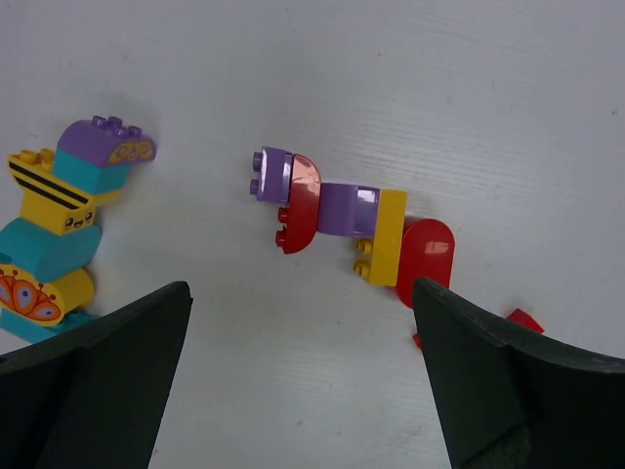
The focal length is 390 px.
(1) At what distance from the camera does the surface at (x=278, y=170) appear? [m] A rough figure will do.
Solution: 0.23 m or so.
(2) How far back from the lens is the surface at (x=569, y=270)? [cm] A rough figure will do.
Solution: The surface at (x=569, y=270) sits about 29 cm away.
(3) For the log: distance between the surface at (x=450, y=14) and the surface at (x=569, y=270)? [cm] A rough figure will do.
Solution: About 21 cm, straight-line.
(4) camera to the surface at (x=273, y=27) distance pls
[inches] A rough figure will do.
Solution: Around 11 in.
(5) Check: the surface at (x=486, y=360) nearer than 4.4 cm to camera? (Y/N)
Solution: N
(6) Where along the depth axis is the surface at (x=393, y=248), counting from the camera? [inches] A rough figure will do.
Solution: Around 10 in.
